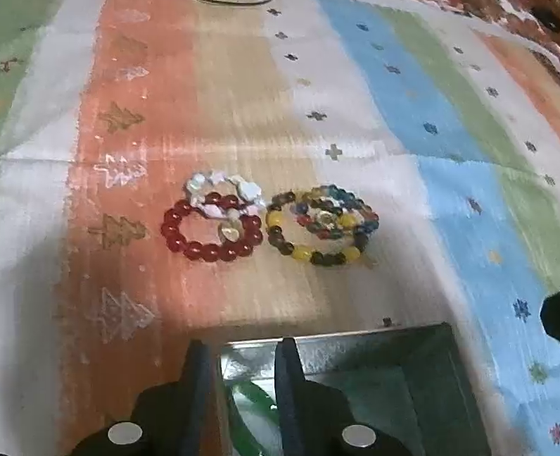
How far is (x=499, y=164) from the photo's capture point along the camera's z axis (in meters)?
0.461

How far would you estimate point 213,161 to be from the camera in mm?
360

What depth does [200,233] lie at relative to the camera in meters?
0.313

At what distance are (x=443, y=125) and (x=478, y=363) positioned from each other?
0.949ft

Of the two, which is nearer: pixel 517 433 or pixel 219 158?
pixel 517 433

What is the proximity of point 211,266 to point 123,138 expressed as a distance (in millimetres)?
146

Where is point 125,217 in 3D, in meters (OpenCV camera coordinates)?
(-0.113, -0.008, 0.304)

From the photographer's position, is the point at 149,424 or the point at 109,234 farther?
the point at 109,234

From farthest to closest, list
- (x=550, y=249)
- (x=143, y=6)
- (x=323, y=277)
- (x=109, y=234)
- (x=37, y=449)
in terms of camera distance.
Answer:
(x=143, y=6), (x=550, y=249), (x=323, y=277), (x=109, y=234), (x=37, y=449)

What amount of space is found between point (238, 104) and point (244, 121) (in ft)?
0.085

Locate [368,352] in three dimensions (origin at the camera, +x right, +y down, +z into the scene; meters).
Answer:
(0.053, 0.072, 0.244)

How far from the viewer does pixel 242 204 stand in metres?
0.342

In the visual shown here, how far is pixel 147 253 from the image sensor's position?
11.42 inches

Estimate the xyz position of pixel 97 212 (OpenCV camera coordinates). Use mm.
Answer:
(-134, -12, 300)

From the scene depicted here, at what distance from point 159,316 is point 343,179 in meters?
0.203

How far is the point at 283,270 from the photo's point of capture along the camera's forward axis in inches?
12.30

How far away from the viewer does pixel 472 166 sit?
442 millimetres

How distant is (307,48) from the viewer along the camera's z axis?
51.0 cm

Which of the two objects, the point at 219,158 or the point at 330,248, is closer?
the point at 330,248

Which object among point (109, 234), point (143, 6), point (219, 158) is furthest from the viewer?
point (143, 6)

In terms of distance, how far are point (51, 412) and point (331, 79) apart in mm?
430

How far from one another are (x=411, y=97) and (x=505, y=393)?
35.5 centimetres

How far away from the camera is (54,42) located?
0.419 metres
